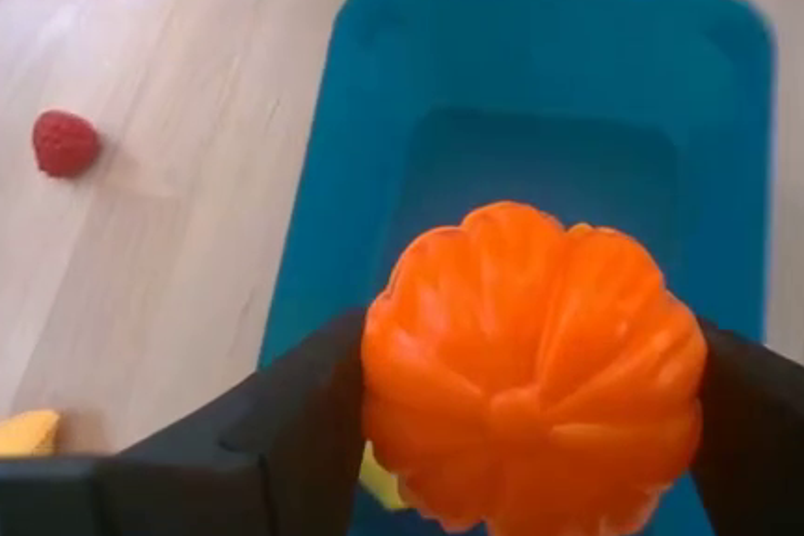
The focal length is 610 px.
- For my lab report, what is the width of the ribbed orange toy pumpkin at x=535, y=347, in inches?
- The real width of the ribbed orange toy pumpkin at x=535, y=347 is roughly 1.9 in.
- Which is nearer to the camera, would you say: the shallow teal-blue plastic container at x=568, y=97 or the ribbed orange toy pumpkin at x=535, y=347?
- Of the two, the shallow teal-blue plastic container at x=568, y=97 and the ribbed orange toy pumpkin at x=535, y=347, the one nearest the camera is the ribbed orange toy pumpkin.
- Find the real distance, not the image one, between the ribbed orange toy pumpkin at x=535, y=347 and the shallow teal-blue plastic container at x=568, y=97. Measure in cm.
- The Euclidean distance from the ribbed orange toy pumpkin at x=535, y=347 to the shallow teal-blue plastic container at x=568, y=97 measures 16.5 cm.
